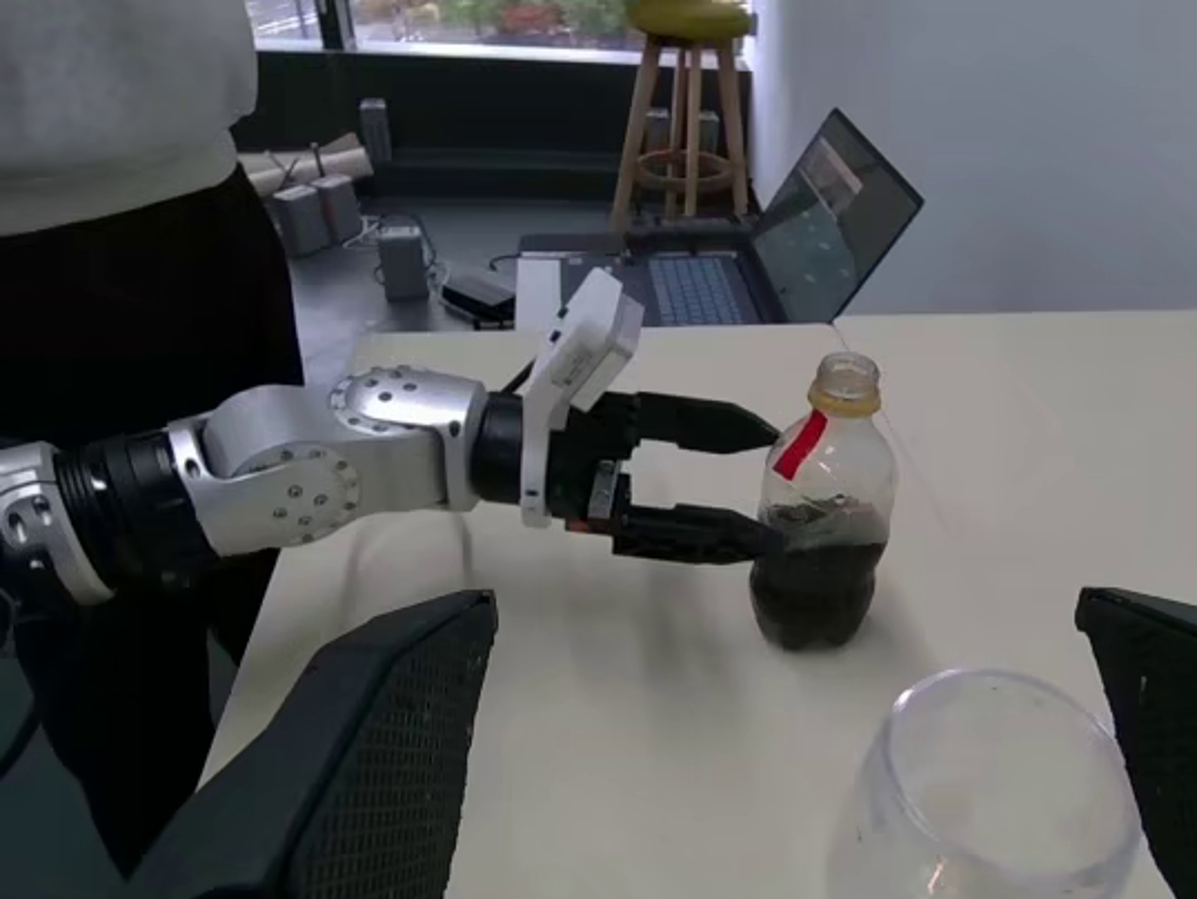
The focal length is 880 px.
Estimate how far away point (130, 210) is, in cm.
51.4
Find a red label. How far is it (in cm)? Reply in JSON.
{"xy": [804, 443], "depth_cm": 39.2}
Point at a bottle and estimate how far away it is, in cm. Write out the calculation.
Position in the image: (828, 483)
Endpoints: (764, 493), (891, 510)
Size in pixels = sqrt((891 - 764)**2 + (510 - 493)**2) = 128 px
Physical size ~ 6.1 cm
Depth = focal length * physical size / size in pixels = 880 * 6.1 / 128 = 41.9 cm
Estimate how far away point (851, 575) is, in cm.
42.0
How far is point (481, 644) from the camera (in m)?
0.098
